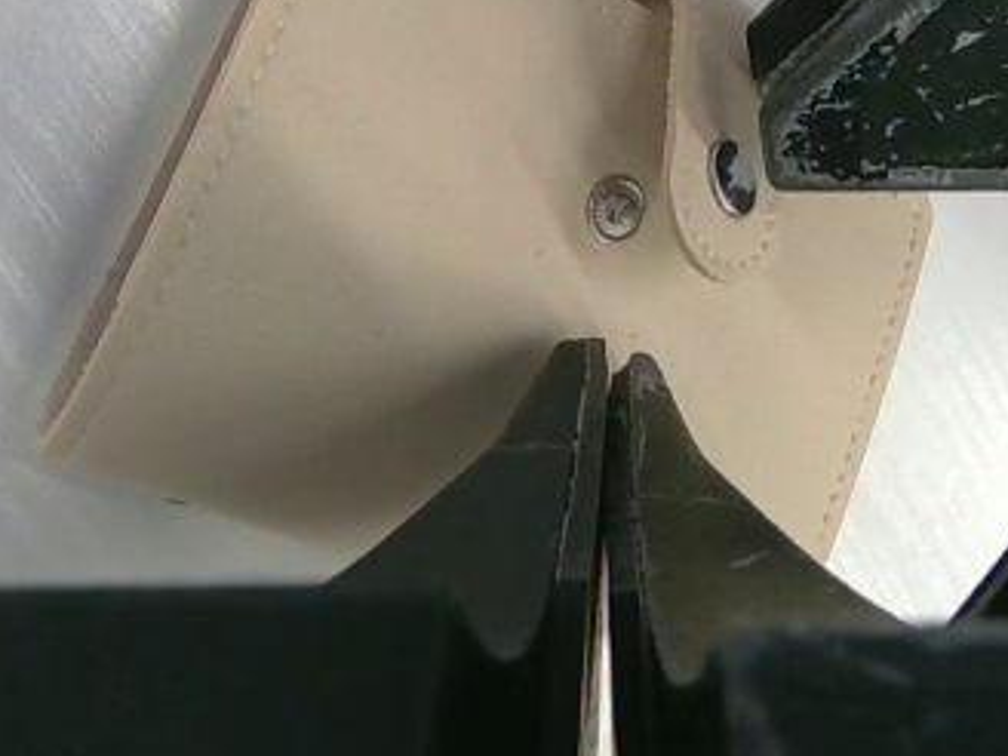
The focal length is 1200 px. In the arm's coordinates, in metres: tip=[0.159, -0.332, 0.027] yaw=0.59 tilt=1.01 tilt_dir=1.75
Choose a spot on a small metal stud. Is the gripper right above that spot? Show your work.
Small metal stud: pixel (616, 210)
Spot straight below the gripper: (534, 372)
Error right in the image ≈ 0.002 m
Error up in the image ≈ 0.021 m
Image right, in the arm's axes = (cos(yaw), sin(yaw)) = (cos(0.59), sin(0.59)) = (0.831, 0.556)
Image up, in the arm's axes = (-sin(yaw), cos(yaw)) = (-0.556, 0.831)
Move = error right · image right + error up · image up = 0.002 · (0.831, 0.556) + 0.021 · (-0.556, 0.831) = (-0.010, 0.019) m
Target = tip + move = (0.159, -0.332) + (-0.010, 0.019) = (0.149, -0.313) m
Length of the move = √((-0.010)² + 0.019²) = 0.021 m
Lined up (within 0.02 m)? 0.021 ≥ 0.02, so no
